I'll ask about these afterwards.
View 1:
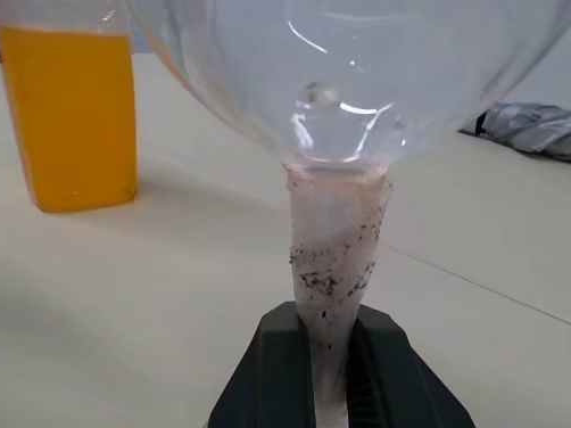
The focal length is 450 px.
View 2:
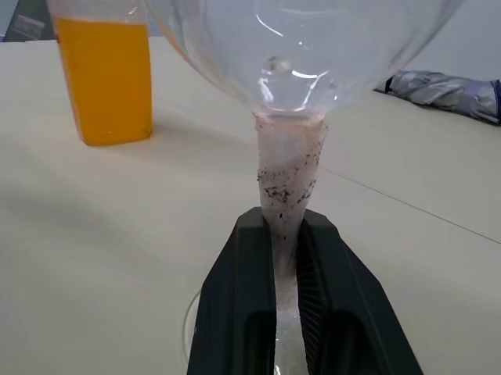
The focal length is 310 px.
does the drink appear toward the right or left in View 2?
left
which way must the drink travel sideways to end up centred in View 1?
right
